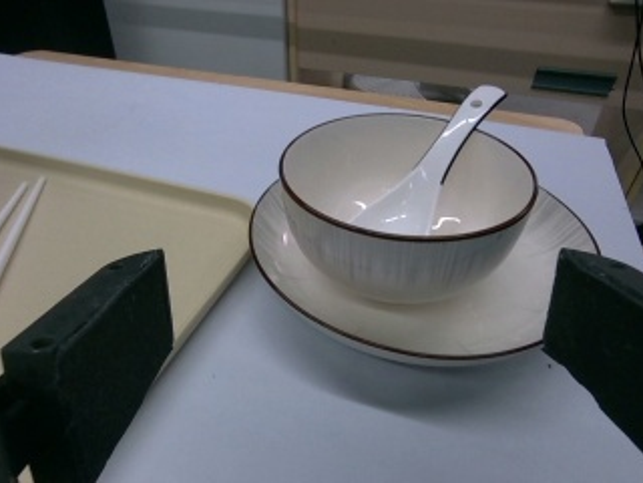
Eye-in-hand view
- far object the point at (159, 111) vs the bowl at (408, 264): the point at (159, 111)
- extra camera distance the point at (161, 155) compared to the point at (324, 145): 13 centimeters
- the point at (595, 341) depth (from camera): 8 centimeters
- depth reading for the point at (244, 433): 17 centimeters
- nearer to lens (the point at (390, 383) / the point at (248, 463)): the point at (248, 463)
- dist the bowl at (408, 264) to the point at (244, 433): 9 centimeters
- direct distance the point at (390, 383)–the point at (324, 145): 12 centimeters
